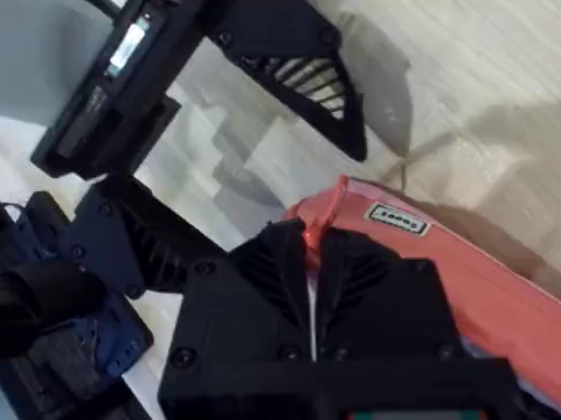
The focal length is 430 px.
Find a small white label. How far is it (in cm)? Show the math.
Location: (382, 214)
Edges: (369, 209), (428, 229)
Size in the image = √((428 − 369)² + (229 − 209)²) = 62 px
Actual size ≈ 3.6 cm
Distance from the camera = focal length × actual size ÷ size in the image = 430 × 3.6 ÷ 62 = 25.0 cm
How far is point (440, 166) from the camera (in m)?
0.282
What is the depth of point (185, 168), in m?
0.370
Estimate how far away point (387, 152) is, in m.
0.295
